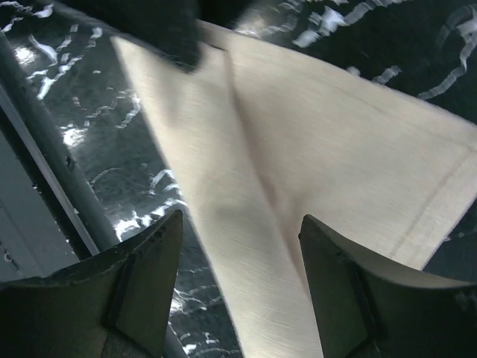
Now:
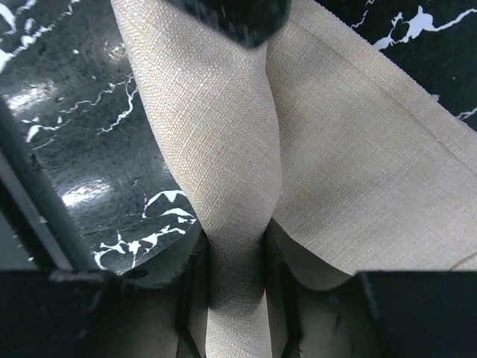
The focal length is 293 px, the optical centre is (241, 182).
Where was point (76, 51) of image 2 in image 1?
[98, 71]
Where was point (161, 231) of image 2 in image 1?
[166, 205]
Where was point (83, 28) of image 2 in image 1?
[102, 55]
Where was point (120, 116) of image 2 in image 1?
[130, 115]
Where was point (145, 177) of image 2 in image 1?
[152, 160]
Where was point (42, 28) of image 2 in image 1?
[75, 58]
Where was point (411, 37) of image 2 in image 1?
[331, 32]
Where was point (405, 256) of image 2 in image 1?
[362, 204]
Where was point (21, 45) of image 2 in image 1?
[60, 72]
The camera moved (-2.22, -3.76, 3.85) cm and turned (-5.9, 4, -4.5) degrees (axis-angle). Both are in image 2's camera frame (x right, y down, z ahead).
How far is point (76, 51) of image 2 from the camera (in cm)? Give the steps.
In image 1: (98, 71)
Lens distortion: small
With the camera's turn undone = (98, 71) rotated by (5.9, -4, 4.5) degrees = (75, 17)
Disparity in y = 17 - 51 = -34 px
Pixels from centre = 17 - 182 = -165 px
Depth = (focal length * move down - pixels from centre * move ahead) / disparity = (293 * (-3.76) - (-165) * 3.85) / (-34) = (-1101.68 - (-635.25)) / (-34) = -466.43 / (-34) = 13.7 cm
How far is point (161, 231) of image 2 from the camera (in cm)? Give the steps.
In image 1: (166, 205)
Lens distortion: small
With the camera's turn undone = (166, 205) rotated by (5.9, -4, 4.5) degrees = (144, 168)
Disparity in y = 168 - 231 = -63 px
Pixels from centre = 168 - 182 = -14 px
Depth = (focal length * move down - pixels from centre * move ahead) / disparity = (293 * (-3.76) - (-14) * 3.85) / (-63) = (-1101.68 - (-53.9)) / (-63) = -1047.78 / (-63) = 16.6 cm
